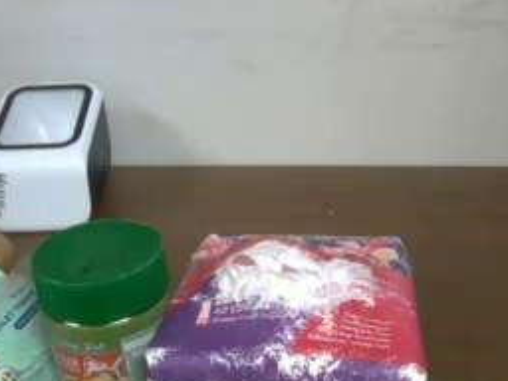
Prompt: Were the green lid exchanged with an item placed at the very middle of the picture, in which direction, right or left, would the item be carried?
Response: Left.

Prompt: Which way should a virtual pan shift the view, left or right, so that the green lid drifts toward the edge?
Response: Right.

